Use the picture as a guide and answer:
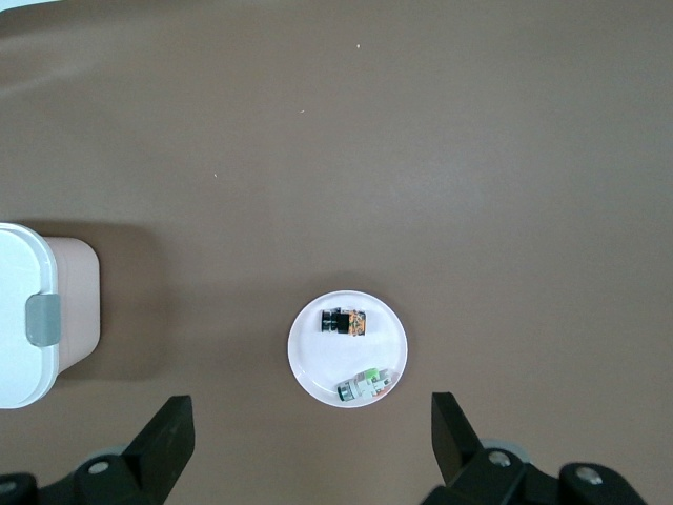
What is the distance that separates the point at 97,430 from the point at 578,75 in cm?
94.6

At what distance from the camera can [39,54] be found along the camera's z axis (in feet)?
2.093

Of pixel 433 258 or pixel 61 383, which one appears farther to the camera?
pixel 61 383

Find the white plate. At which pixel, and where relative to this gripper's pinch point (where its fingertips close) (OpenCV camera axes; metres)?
[315, 363], offset (-0.025, 0.113, 0.478)

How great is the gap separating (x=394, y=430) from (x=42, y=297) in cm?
53.1

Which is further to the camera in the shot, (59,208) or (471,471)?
(59,208)

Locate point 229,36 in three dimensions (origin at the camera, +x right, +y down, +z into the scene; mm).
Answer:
(-168, -335, 620)

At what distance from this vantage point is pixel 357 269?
63.4 centimetres

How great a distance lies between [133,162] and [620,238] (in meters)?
0.763

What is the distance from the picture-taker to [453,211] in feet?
2.034

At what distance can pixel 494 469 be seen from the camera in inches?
3.92

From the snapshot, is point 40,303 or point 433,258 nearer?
point 40,303

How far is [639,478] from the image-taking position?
2.064ft

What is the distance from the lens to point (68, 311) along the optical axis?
21.72 inches

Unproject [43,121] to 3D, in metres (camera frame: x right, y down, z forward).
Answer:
(-0.472, -0.212, 0.644)

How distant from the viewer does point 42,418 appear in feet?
2.216

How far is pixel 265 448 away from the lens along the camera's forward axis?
2.161 ft

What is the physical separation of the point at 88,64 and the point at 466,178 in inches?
24.24
